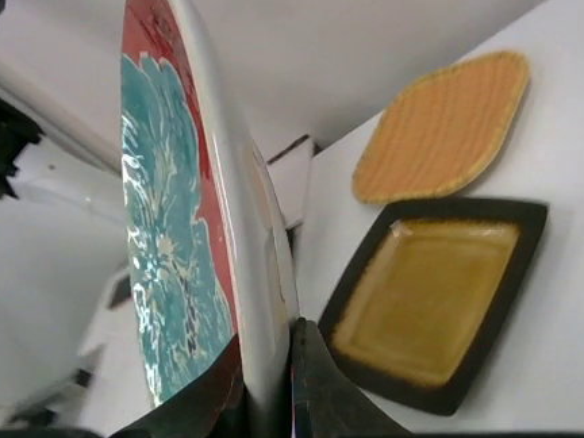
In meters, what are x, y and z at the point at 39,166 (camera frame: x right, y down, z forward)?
(-0.277, -0.057, 0.593)

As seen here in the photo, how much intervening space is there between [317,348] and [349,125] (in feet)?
2.442

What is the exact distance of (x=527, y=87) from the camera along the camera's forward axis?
564 millimetres

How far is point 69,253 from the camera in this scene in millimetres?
1083

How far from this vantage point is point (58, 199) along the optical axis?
0.607 metres

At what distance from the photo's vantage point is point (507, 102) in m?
0.546

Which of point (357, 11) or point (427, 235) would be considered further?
point (357, 11)

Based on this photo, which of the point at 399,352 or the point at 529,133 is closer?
the point at 399,352

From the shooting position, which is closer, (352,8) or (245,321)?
(245,321)

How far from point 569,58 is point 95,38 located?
618 mm

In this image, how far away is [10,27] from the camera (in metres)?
0.788

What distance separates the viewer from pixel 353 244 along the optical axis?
619 millimetres

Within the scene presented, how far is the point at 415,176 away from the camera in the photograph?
58.5cm

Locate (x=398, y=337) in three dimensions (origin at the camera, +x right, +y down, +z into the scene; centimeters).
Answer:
(9.4, 10.5, 46.7)

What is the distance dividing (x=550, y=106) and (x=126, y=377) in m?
0.706

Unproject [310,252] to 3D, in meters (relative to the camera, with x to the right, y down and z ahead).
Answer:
(0.023, 0.043, 0.676)

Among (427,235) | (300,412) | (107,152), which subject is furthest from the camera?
(107,152)

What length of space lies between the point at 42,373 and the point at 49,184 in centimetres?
82.4

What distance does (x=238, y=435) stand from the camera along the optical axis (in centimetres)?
7.1

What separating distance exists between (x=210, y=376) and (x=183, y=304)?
116 mm

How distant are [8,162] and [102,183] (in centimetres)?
9.7

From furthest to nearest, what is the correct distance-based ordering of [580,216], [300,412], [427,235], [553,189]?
[427,235], [553,189], [580,216], [300,412]

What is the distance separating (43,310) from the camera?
3.774ft
